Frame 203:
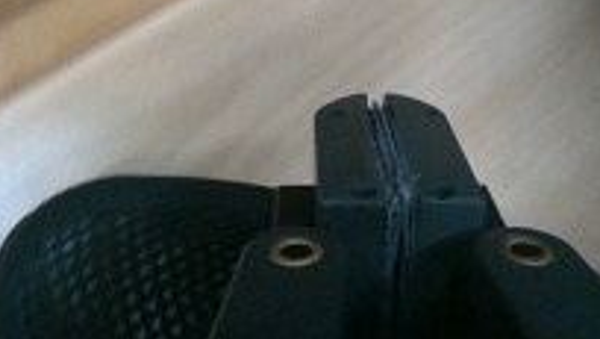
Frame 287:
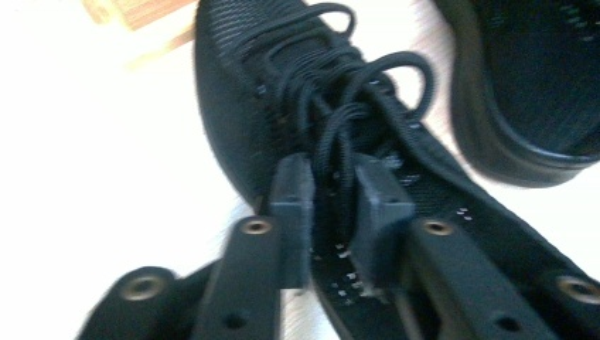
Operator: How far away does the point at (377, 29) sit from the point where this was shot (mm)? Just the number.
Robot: 234
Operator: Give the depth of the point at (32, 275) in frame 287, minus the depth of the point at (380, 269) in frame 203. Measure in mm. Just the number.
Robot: 92
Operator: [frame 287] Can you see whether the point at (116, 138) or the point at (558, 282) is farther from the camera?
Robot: point at (116, 138)
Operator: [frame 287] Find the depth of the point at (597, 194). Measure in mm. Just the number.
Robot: 202
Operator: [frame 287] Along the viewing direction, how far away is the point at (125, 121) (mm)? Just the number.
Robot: 207
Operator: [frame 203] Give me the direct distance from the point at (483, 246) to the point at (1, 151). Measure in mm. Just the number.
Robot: 184
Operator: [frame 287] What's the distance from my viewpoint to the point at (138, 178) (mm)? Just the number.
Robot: 196
